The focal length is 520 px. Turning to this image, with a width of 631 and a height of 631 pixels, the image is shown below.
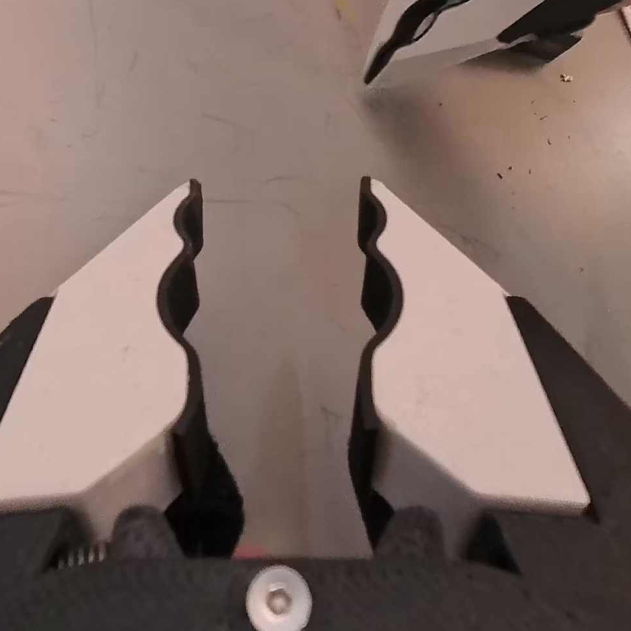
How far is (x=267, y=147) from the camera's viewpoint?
0.732 ft

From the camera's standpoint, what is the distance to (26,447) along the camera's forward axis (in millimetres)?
68

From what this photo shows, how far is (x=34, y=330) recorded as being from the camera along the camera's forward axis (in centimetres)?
8.4

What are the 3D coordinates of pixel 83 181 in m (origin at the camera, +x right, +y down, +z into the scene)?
(-0.088, -0.051, 0.185)

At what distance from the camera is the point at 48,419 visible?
72 mm

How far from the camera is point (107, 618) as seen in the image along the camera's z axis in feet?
0.17

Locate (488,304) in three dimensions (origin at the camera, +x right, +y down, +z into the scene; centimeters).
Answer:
(2.9, -0.3, 9.3)

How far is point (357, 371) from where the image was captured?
22.1 cm

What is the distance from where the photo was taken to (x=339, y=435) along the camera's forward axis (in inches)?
8.39

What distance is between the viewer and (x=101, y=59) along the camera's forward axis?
0.642 ft

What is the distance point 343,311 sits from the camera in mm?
224
